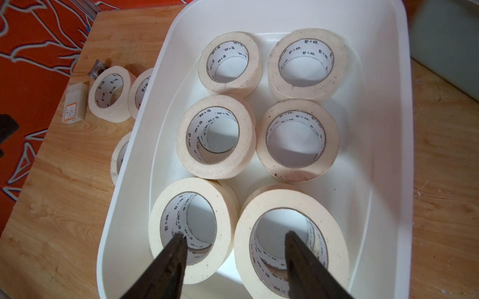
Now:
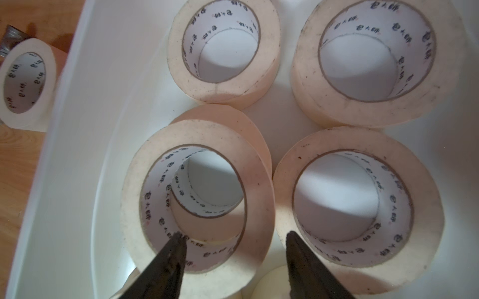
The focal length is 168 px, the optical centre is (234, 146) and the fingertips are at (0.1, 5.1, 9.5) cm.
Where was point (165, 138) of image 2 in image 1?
[200, 105]
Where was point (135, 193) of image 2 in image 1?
[184, 132]
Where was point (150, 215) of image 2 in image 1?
[190, 145]
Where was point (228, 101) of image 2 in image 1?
[231, 92]
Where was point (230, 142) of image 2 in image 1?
[232, 103]
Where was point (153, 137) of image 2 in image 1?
[193, 105]
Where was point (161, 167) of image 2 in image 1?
[196, 121]
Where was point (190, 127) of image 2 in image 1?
[212, 98]
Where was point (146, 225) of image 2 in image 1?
[188, 148]
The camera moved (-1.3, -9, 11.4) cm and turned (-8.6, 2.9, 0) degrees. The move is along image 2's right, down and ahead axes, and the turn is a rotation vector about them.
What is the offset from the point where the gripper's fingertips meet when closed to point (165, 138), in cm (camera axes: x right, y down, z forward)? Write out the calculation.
In image 1: (200, 105)
Lens distortion: small, but non-square pixels can throw off triangulation
Estimated depth ≈ 12.8 cm
Right of the camera = (x − centre x) × depth ÷ focal length = (165 − 234) × 12.8 ÷ 168 = -5.3 cm
Down from the camera = (y − centre y) × depth ÷ focal length = (138 − 146) × 12.8 ÷ 168 = -0.6 cm
From the fingertips = (right, down, depth) − fingertips = (-5.3, -0.6, 12.8) − (0.1, 5.1, 9.5) = (-5.4, -5.7, 3.3) cm
Would the fingertips close on that exact spot? no
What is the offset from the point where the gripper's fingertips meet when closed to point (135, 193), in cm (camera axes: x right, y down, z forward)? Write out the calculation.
In image 1: (184, 132)
Lens distortion: small
With the camera's turn undone = (184, 132) rotated by (8.6, -2.9, 0) degrees = (173, 106)
Disparity in y = 106 − 193 = -87 px
Pixels from centre = 106 − 146 = -40 px
Depth = (focal length × move down − pixels from centre × move ahead) ÷ disparity = (168 × (-9) − (-40) × 11.4) ÷ (-87) = (-1512 − (-456)) ÷ (-87) = -1056 ÷ (-87) = 12.1 cm
Right of the camera ≈ -7.1 cm
Down from the camera ≈ 3.2 cm
From the fingertips = (right, down, depth) − fingertips = (-7.1, 3.2, 12.1) − (0.1, 5.1, 9.5) = (-7.2, -1.9, 2.6) cm
Would the fingertips close on that exact spot? no
